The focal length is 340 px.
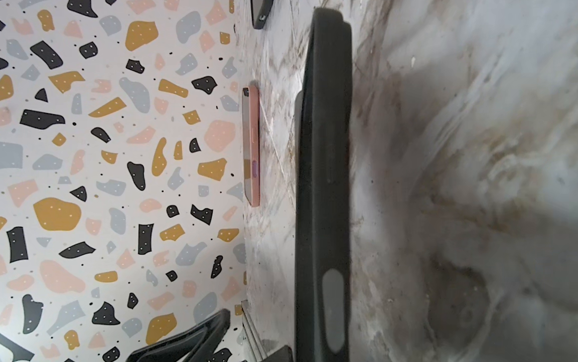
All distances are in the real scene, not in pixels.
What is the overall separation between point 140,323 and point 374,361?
59.8 cm

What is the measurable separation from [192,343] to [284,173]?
0.170 metres

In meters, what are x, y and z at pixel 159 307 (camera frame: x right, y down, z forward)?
(-0.234, 0.221, 0.663)

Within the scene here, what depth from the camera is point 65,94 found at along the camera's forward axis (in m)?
0.636

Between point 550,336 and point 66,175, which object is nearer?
point 550,336

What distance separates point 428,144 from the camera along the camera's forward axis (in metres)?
0.123

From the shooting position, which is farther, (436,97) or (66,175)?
(66,175)

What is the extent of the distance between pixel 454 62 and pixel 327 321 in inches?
3.47

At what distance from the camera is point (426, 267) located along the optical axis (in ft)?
0.414

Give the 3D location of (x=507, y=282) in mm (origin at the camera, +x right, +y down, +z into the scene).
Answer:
(64, 28, 90)

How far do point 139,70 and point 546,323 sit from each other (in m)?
0.701

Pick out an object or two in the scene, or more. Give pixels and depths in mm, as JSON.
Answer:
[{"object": "case", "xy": [324, 209], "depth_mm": 91}]

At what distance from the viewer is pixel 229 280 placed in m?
0.689

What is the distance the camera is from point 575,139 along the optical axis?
0.071m

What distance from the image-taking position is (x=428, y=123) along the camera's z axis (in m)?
0.123

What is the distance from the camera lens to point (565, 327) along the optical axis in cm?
7.4

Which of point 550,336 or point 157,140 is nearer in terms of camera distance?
point 550,336

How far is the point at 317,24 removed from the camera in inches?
4.27
